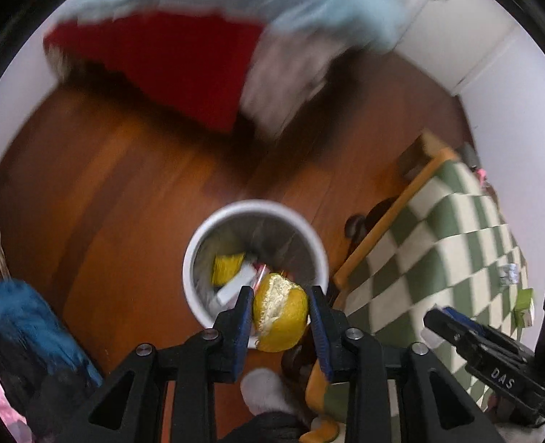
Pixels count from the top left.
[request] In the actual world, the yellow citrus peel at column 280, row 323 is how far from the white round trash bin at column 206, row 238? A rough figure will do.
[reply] 31 cm.
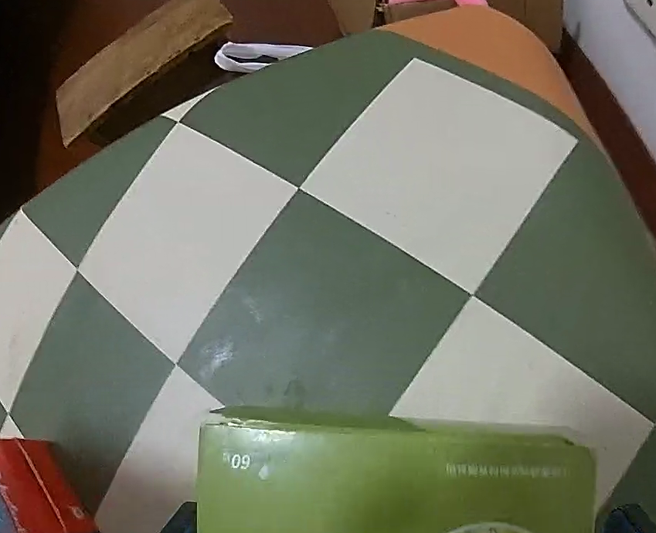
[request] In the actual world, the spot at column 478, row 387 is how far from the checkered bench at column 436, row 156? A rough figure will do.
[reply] 8 cm.
